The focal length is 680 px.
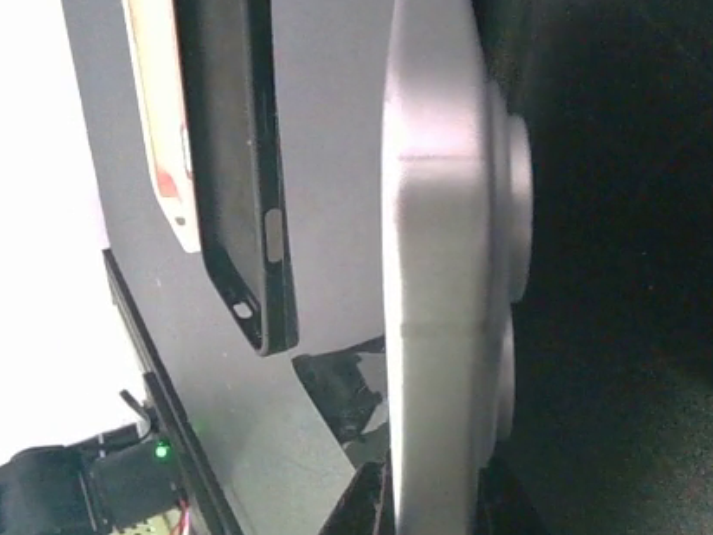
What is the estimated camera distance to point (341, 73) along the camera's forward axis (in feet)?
0.48

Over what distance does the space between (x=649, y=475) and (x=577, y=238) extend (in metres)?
0.04

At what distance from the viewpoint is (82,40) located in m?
0.56

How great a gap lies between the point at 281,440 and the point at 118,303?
1.742 feet

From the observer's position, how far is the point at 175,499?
1.939ft

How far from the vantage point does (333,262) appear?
7.19 inches

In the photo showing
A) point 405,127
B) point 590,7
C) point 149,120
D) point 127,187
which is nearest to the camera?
point 405,127

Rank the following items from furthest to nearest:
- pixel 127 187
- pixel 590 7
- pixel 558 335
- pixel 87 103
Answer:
1. pixel 87 103
2. pixel 127 187
3. pixel 558 335
4. pixel 590 7

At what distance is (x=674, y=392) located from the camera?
3.76 inches

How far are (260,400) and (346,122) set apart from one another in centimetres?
20.0

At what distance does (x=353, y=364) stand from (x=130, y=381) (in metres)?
0.79

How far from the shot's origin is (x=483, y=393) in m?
0.06

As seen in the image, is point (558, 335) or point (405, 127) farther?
point (558, 335)

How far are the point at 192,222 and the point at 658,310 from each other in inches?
9.57

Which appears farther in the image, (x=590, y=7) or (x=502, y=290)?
(x=590, y=7)

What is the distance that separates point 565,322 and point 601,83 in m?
0.04

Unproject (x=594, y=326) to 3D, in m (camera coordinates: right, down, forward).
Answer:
(0.039, 0.010, 0.107)

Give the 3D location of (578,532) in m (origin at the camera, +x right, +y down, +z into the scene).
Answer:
(0.042, 0.050, 0.126)

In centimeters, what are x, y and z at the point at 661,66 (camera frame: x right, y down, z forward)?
(3.9, -2.6, 8.3)

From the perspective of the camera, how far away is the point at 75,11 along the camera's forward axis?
544 millimetres

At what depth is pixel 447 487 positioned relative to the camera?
0.215 ft

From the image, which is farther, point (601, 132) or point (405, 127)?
point (601, 132)

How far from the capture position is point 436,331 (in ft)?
0.19
